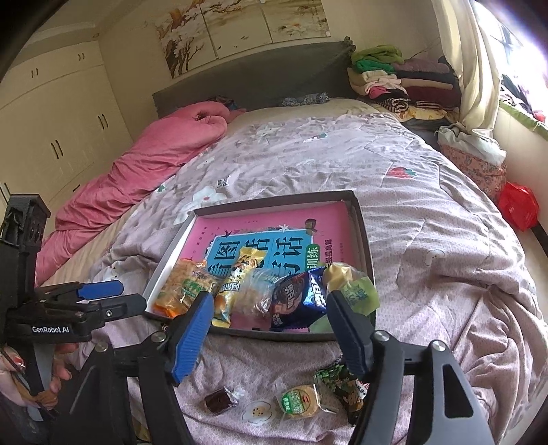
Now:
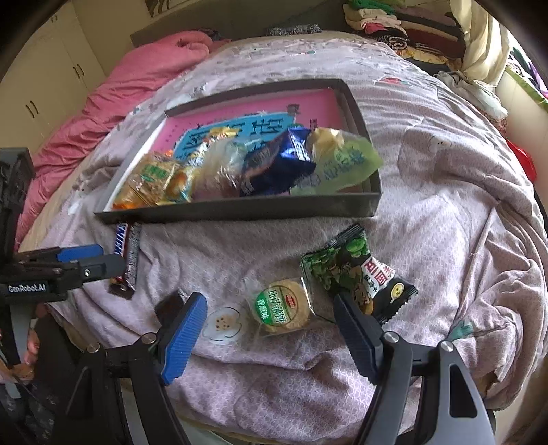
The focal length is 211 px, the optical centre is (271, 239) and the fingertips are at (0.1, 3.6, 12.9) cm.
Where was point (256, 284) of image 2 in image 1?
[283, 386]
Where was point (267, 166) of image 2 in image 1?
[293, 309]
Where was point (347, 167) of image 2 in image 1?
[353, 301]
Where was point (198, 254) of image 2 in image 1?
[237, 362]
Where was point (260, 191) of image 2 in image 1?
[287, 325]
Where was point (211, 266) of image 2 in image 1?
[248, 371]
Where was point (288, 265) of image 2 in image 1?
[306, 374]
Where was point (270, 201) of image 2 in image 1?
[294, 335]
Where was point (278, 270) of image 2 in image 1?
[299, 377]
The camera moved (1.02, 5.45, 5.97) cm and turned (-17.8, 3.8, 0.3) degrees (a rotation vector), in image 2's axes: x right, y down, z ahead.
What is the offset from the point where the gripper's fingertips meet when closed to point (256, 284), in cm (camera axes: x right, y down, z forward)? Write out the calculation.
In image 1: (283, 386)
Lens distortion: too large to triangulate
Depth ≈ 14.9 cm
Right of the camera = (x − centre x) × depth ÷ focal length = (256 − 271) × 14.9 ÷ 211 = -1.1 cm
Down from the camera = (y − centre y) × depth ÷ focal length = (284 − 239) × 14.9 ÷ 211 = 3.2 cm
Offset = (right, down, depth) − fingertips = (-1.1, 3.2, 14.9) − (0.1, 3.6, 12.9) = (-1.2, -0.4, 2.0) cm
Between the fingers? no
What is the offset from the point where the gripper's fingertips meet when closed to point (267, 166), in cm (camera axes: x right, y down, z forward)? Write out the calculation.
In image 1: (293, 309)
Lens distortion: too large to triangulate
Depth ≈ 13.7 cm
Right of the camera ≈ -0.3 cm
Down from the camera ≈ -4.9 cm
Offset = (right, down, depth) − fingertips = (-0.3, -4.9, 13.7) − (0.1, 3.6, 12.9) = (-0.4, -8.5, 0.8) cm
Between the fingers? no
